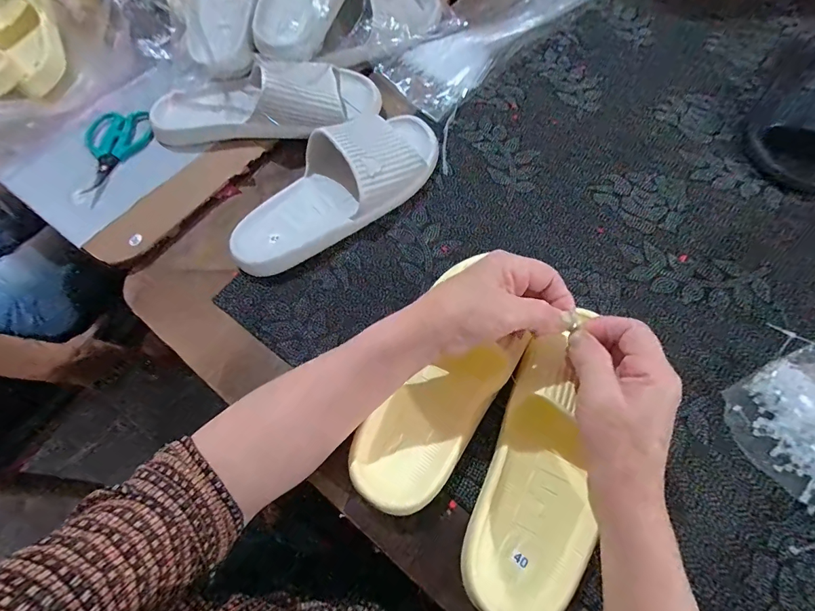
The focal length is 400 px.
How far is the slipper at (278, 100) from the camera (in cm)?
49.2
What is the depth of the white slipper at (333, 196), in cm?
45.5
